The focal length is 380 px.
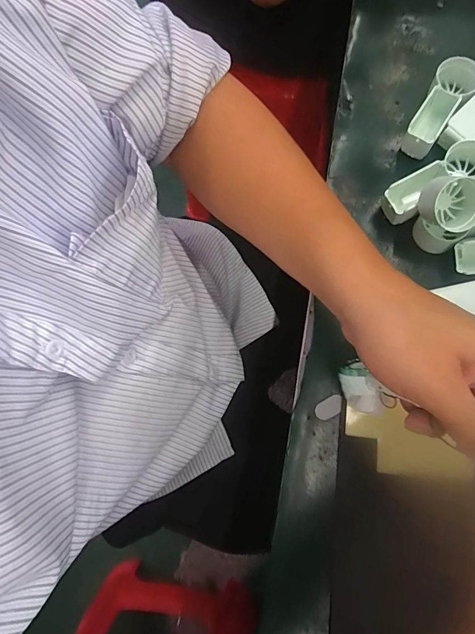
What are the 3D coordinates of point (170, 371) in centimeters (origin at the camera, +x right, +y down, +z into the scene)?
(-5.3, 4.3, 32.1)

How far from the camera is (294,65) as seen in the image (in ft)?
1.93

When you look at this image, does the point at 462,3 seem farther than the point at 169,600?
No

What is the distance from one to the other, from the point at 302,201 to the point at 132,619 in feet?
3.74

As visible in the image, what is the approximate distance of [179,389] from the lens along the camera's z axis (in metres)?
0.33

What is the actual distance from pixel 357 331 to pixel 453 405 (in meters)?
0.06

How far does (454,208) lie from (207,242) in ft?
0.96

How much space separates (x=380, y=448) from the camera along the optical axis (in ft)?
0.97

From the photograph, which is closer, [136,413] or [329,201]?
[329,201]

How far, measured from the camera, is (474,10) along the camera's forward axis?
35.9 centimetres

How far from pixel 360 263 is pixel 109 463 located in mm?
231

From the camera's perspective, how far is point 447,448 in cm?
27.8

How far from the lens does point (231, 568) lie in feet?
3.15

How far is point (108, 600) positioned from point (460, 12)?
1190 mm

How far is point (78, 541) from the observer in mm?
281

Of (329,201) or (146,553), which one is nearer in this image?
(329,201)

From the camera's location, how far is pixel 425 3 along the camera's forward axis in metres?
0.36

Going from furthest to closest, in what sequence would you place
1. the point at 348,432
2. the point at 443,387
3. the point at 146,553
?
1. the point at 146,553
2. the point at 348,432
3. the point at 443,387

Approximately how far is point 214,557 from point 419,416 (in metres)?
0.93

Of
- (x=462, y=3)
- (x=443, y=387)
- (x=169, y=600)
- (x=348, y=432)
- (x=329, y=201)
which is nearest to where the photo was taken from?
(x=443, y=387)

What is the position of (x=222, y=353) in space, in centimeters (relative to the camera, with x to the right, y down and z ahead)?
(-1.3, 3.3, 37.0)

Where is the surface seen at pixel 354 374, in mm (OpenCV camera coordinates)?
(85, 41, 270)

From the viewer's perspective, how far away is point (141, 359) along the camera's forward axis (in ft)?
1.01
